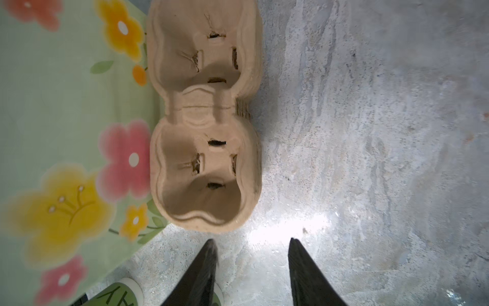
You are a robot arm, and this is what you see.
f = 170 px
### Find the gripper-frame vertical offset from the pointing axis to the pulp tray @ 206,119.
Move the gripper 0.042 m up.

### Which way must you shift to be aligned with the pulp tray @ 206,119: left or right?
For the pulp tray @ 206,119, it's left.

